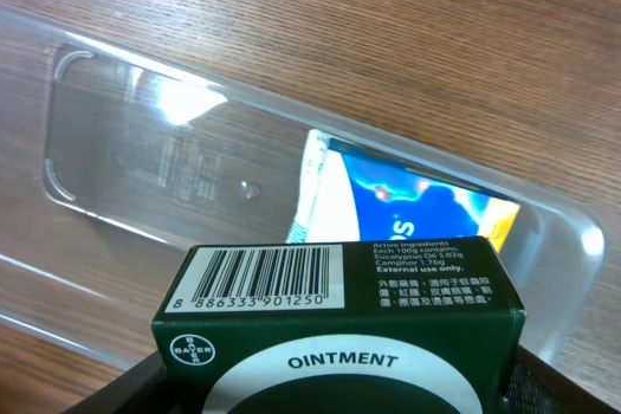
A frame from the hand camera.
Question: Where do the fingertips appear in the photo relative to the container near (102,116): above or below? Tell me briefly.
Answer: In the photo, the fingertips are below the container near (102,116).

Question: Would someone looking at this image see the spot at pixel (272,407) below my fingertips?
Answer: Yes.

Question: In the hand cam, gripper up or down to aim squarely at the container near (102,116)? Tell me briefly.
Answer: Up, in the camera frame.

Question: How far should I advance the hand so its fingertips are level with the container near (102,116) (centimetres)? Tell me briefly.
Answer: The container near (102,116): 17.3 centimetres.

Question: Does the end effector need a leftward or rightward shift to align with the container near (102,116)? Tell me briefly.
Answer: Left!

